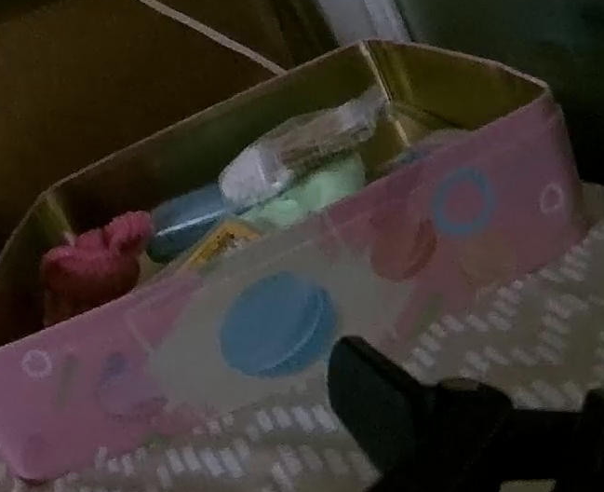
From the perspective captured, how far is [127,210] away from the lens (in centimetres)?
52.1

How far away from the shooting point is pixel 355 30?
644mm

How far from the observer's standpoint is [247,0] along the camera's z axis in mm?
585

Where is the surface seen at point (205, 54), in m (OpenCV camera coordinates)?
(-0.080, -0.163, 0.573)

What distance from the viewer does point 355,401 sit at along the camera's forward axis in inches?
5.03

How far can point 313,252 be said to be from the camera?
0.888 feet

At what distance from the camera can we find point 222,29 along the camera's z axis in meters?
0.577

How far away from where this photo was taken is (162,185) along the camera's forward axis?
0.530 m

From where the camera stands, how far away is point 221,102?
0.524 m

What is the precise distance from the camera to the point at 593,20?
45.9 centimetres

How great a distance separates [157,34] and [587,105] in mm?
359

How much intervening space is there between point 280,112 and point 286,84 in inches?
0.86

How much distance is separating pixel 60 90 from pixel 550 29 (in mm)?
399

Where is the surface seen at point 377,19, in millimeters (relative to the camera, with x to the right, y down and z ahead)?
(78, -217, 649)

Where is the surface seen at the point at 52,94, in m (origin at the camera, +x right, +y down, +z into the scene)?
(-0.204, -0.125, 0.537)
